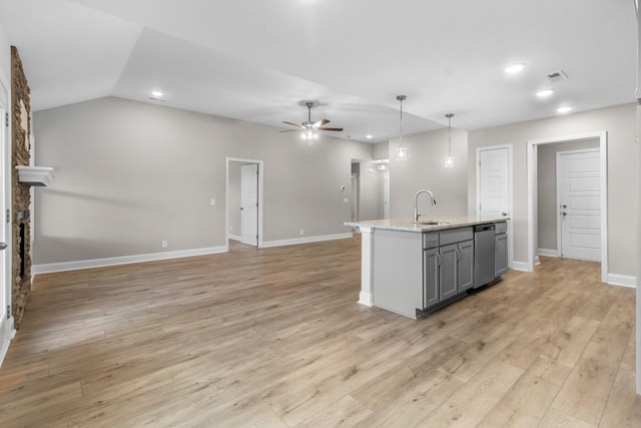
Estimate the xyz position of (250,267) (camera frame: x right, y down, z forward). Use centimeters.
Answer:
(-120, 91, 541)

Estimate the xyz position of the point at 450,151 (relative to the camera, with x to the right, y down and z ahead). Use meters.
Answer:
(3.02, -1.44, 7.31)

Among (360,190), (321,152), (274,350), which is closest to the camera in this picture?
(274,350)

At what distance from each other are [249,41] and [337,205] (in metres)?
6.53

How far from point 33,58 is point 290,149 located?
17.0ft

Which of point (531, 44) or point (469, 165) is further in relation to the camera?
point (469, 165)

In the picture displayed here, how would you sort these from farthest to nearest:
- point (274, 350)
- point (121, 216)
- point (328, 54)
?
1. point (121, 216)
2. point (328, 54)
3. point (274, 350)

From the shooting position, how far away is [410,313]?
3107 millimetres

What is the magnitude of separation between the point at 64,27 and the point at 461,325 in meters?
4.47

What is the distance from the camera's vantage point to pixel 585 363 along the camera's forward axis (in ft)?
7.41

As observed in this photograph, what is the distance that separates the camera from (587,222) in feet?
19.4

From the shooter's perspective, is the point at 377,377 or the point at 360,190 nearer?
the point at 377,377

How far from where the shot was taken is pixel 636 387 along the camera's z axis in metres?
1.92

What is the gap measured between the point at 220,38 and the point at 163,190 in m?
4.15

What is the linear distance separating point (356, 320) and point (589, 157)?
18.9 ft

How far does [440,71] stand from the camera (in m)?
3.27

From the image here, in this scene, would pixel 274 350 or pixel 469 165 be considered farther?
pixel 469 165

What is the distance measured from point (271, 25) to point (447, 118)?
3.60 meters

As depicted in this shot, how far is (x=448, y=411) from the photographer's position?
173 centimetres

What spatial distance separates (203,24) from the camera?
2383 millimetres

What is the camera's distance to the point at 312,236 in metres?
8.45

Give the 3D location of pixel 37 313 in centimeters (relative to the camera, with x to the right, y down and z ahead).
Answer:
(-289, 101, 321)

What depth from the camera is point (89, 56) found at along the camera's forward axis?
3.48 m
